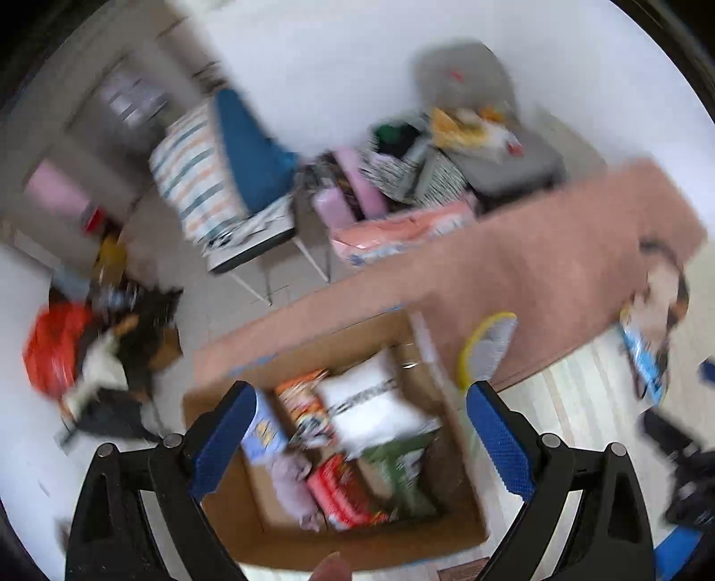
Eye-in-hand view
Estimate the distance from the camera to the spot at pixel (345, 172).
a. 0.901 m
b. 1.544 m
a.
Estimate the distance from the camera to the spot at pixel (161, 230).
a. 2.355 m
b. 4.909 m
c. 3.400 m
a.
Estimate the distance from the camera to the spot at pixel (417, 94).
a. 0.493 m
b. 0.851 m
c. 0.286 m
b.
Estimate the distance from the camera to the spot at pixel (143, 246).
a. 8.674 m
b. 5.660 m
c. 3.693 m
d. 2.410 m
d.
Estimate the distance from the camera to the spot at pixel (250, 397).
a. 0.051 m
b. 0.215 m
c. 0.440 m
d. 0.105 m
d.
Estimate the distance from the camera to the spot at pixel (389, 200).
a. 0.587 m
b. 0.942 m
b.
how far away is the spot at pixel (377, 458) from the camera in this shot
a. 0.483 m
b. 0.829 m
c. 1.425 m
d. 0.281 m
d.
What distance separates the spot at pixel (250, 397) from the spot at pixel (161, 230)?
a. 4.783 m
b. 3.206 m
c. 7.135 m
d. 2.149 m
b.
